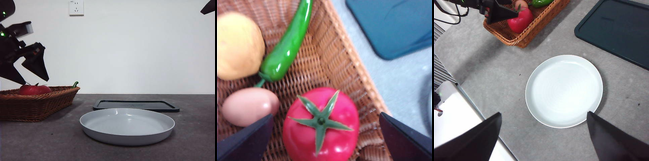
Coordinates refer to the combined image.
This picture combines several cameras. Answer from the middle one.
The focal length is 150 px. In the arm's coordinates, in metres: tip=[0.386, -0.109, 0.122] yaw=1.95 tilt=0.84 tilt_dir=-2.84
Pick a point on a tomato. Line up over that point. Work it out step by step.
Tomato: at (321, 126)
Going straight down, the gripper lands at: (326, 121)
Gap right in the picture ≈ -0.005 m
Gap up in the picture ≈ -0.004 m
Picture right, in the arm's axes = (cos(yaw), sin(yaw)) = (cos(1.95), sin(1.95)) = (-0.370, 0.929)
Picture up, in the arm's axes = (-sin(yaw), cos(yaw)) = (-0.929, -0.370)
Move = gap right × picture right + gap up × picture up = -0.005 × (-0.370, 0.929) + (-0.004) × (-0.929, -0.370) = (0.006, -0.003) m
New position = tip + move = (0.386, -0.109) + (0.006, -0.003) = (0.392, -0.112) m
Distance to move = √(0.006² + (-0.003)²) = 0.007 m
Lined up to begin with (within 0.02 m)? 0.007 < 0.02, so yes
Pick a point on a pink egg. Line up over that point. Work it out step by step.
Pink egg: at (249, 105)
Going straight down, the gripper lands at: (326, 121)
Gap right in the picture ≈ -0.081 m
Gap up in the picture ≈ 0.023 m
Picture right, in the arm's axes = (cos(yaw), sin(yaw)) = (cos(1.95), sin(1.95)) = (-0.370, 0.929)
Picture up, in the arm's axes = (-sin(yaw), cos(yaw)) = (-0.929, -0.370)
Move = gap right × picture right + gap up × picture up = -0.081 × (-0.370, 0.929) + 0.023 × (-0.929, -0.370) = (0.009, -0.084) m
New position = tip + move = (0.386, -0.109) + (0.009, -0.084) = (0.395, -0.193) m
Distance to move = √(0.009² + (-0.084)²) = 0.084 m
Lined up to begin with (within 0.02 m)? 0.084 ≥ 0.02, so no
